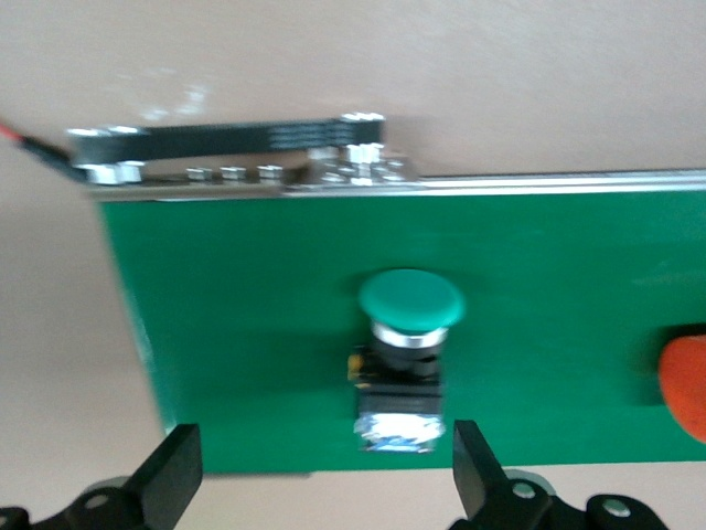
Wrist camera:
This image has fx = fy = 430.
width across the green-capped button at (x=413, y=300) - 2.7 cm
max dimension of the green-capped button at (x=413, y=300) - 4.4 cm
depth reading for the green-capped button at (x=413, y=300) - 17.5 cm
